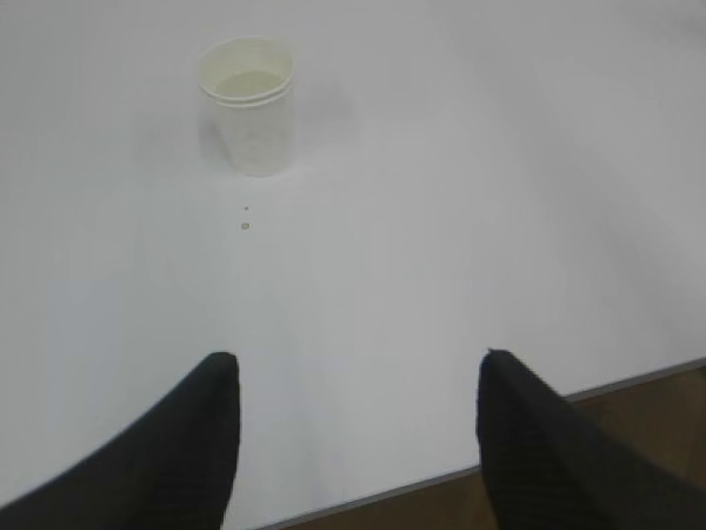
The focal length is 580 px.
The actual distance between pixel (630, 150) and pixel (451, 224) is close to 6.6 inches.
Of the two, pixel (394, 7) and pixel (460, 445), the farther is pixel (394, 7).
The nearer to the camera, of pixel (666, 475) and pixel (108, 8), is pixel (666, 475).
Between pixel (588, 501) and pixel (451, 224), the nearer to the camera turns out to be pixel (588, 501).
